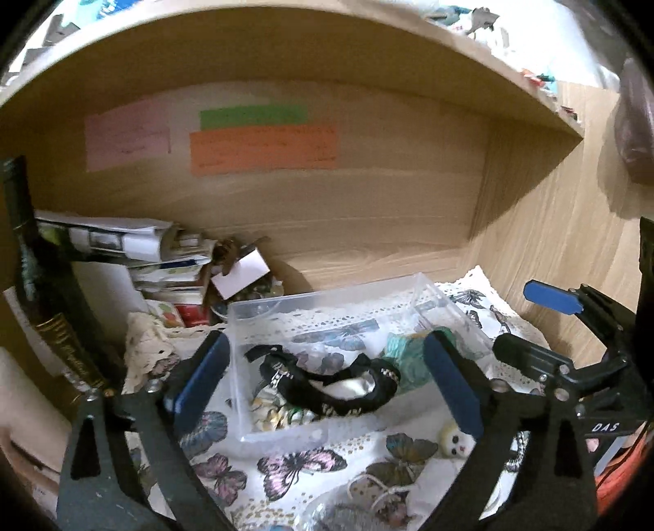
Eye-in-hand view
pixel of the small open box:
x=241, y=270
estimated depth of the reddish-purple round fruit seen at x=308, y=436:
not found
